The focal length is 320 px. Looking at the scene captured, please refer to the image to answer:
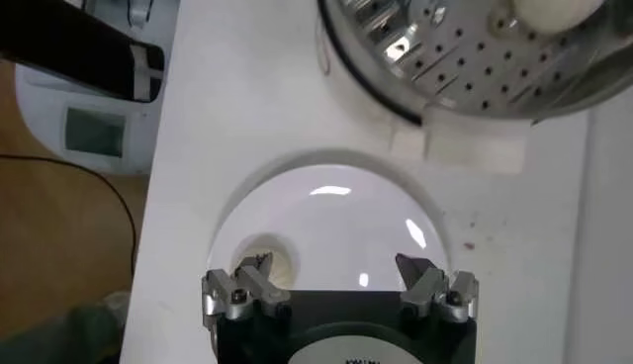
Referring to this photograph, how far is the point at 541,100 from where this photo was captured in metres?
0.304

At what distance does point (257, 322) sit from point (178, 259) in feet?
1.078

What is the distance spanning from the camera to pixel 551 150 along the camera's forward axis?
45.5 centimetres

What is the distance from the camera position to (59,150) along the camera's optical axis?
0.935m

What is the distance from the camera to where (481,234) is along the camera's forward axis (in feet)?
1.465

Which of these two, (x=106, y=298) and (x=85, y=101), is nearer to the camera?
(x=85, y=101)

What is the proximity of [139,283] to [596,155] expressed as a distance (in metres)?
0.649

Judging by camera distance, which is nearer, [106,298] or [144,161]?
[144,161]

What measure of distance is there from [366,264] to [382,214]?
0.234 feet

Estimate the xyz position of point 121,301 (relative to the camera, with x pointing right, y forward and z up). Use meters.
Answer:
(-0.659, 1.064, -0.390)

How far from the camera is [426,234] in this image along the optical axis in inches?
16.67

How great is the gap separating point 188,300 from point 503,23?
47.9cm

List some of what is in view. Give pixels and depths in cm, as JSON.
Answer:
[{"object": "plate", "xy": [336, 223], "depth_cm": 43.1}]

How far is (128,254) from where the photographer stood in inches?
42.47

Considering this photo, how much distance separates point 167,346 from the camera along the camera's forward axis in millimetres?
421

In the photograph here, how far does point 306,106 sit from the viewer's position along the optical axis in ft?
1.451

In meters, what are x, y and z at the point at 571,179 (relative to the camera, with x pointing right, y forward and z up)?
(0.356, 0.455, 0.006)

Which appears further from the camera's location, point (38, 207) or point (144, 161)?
point (38, 207)
